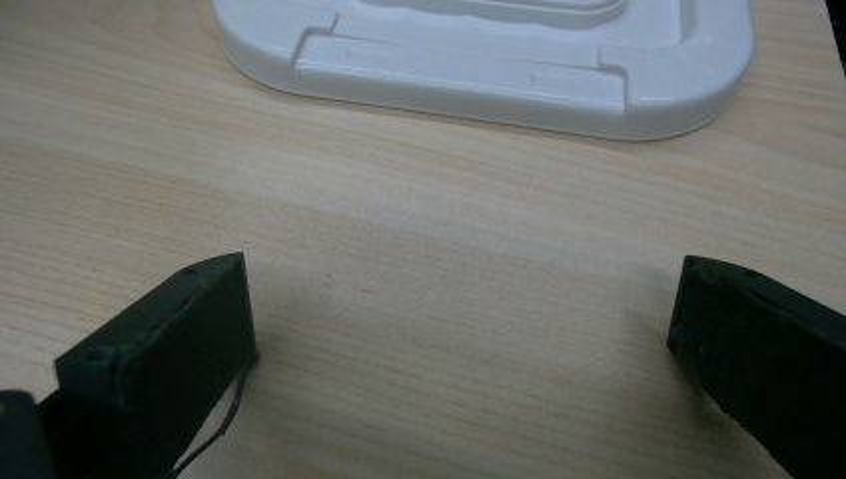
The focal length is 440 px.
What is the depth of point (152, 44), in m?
0.14
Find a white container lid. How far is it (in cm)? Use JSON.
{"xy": [609, 68], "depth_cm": 12.3}
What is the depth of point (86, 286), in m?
0.10
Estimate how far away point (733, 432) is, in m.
0.09
